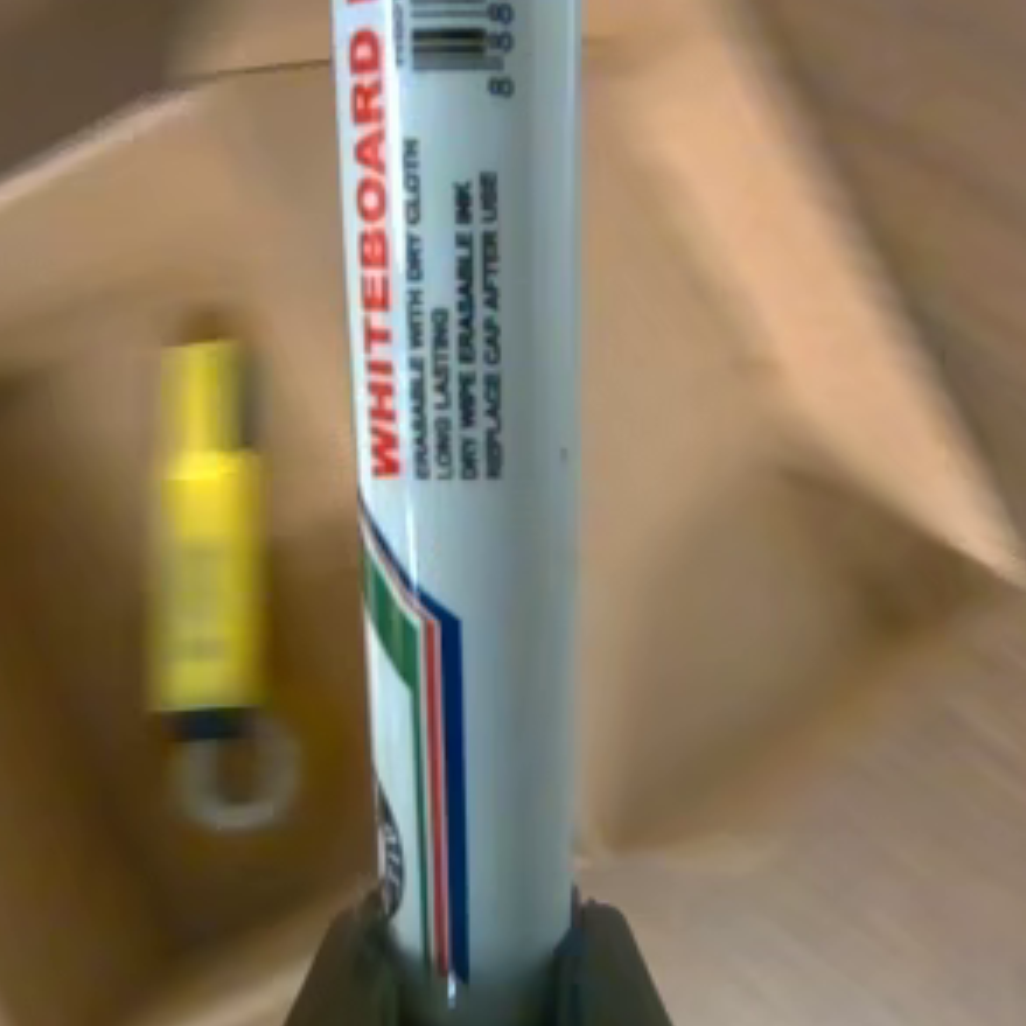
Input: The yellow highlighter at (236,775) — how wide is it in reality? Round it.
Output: 3 cm
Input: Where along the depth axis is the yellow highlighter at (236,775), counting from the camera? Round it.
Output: 35 cm
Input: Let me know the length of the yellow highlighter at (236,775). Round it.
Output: 15 cm
